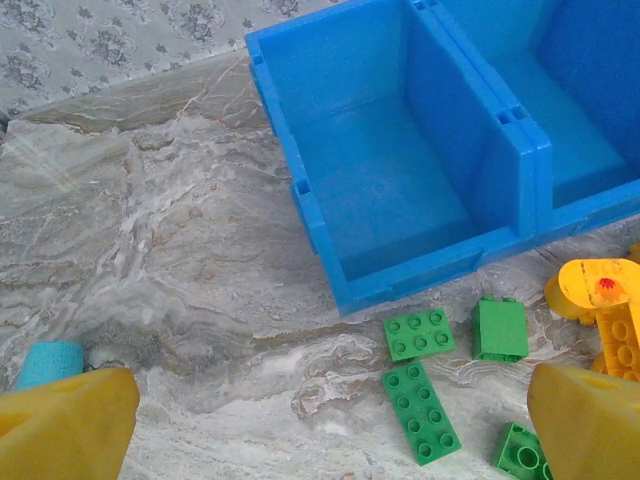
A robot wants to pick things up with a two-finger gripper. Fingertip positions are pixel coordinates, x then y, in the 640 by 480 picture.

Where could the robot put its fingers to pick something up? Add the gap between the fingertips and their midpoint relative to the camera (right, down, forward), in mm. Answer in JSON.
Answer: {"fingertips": [[457, 329], [532, 334]], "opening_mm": 55, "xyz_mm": [130, 70, 300]}

